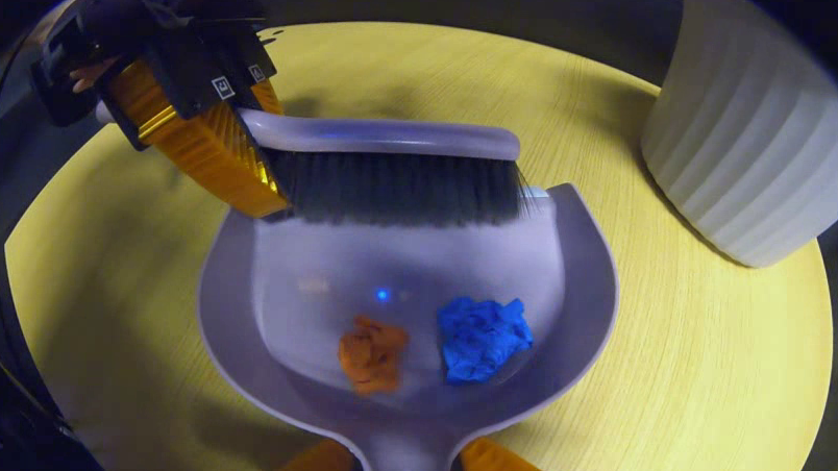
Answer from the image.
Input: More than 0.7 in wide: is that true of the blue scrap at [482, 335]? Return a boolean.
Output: True
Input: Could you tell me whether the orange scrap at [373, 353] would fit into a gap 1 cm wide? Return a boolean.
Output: False
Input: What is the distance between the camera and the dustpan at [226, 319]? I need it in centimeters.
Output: 13.9 cm.
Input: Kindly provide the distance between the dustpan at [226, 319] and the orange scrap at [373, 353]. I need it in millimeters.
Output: 71 mm.
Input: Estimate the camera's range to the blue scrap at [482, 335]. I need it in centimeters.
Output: 14.0 cm.
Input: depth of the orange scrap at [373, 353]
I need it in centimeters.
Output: 14.4 cm.
